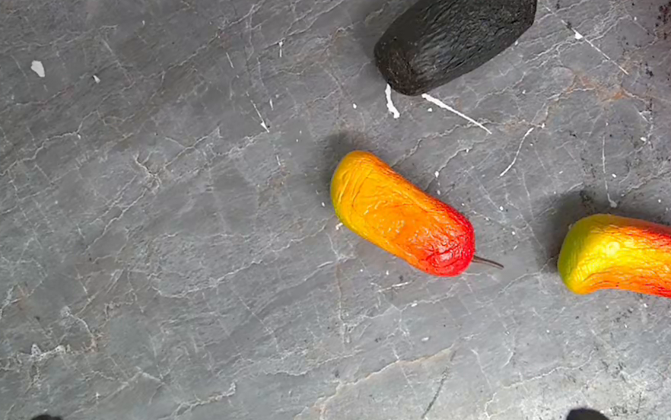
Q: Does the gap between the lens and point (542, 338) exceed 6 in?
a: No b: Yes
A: b
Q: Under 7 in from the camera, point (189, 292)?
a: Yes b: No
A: b
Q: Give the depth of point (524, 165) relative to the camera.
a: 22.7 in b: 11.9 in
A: b
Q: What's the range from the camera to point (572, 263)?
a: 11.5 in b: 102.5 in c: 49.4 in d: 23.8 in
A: a
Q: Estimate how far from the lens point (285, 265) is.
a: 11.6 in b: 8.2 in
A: a
